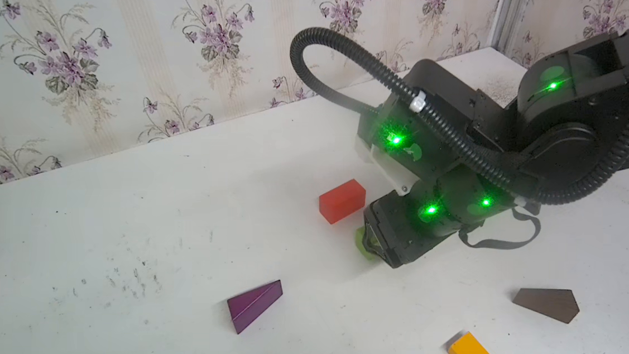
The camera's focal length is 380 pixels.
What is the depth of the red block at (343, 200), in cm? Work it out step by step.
Real span ≈ 6.8 cm
Opposite edges: (320, 213), (365, 189)
Span in the image = √((365 - 320)² + (213 - 189)²) = 51 px
Distance = focal length × real span / span in the image = 380 × 6.8 / 51 = 50.7 cm
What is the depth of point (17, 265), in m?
0.441
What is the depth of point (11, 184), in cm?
52.1
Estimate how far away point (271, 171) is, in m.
0.573
